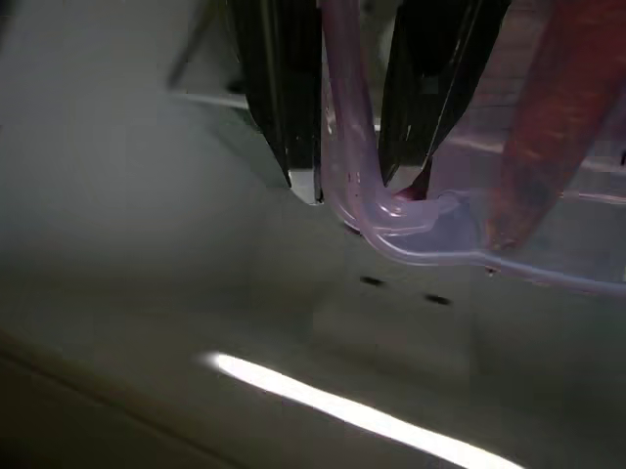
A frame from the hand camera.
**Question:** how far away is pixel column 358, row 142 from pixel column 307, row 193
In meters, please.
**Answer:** 0.017 meters

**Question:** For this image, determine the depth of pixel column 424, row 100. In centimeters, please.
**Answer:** 7.2 centimeters

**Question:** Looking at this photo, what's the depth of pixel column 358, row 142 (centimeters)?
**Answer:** 8.7 centimeters

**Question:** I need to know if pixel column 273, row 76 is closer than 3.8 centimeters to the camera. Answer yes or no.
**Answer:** no

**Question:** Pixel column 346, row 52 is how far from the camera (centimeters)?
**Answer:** 7.3 centimeters

